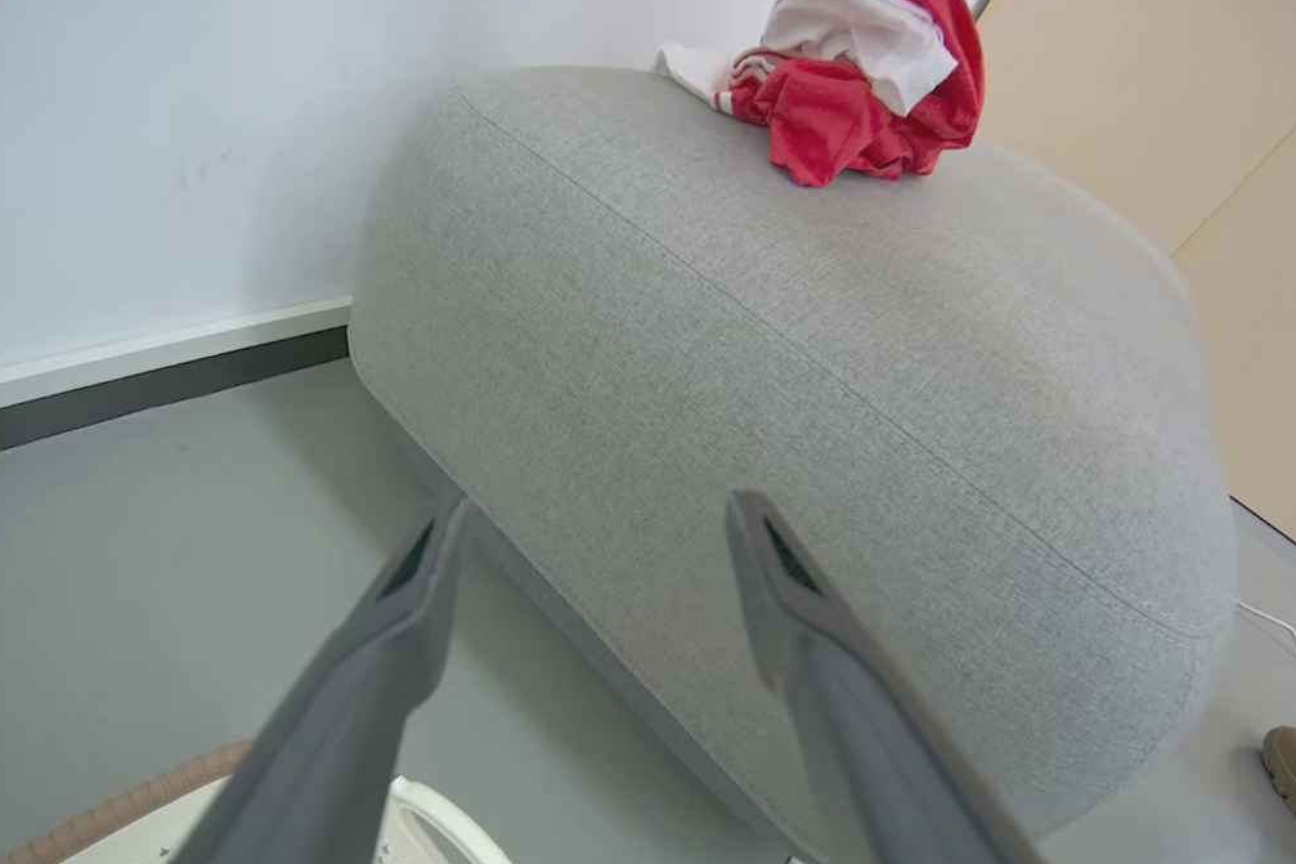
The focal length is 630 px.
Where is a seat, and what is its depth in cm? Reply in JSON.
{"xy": [788, 356], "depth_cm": 29.6}
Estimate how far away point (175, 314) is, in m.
0.51
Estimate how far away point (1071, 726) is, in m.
0.26
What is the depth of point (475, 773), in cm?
43.3
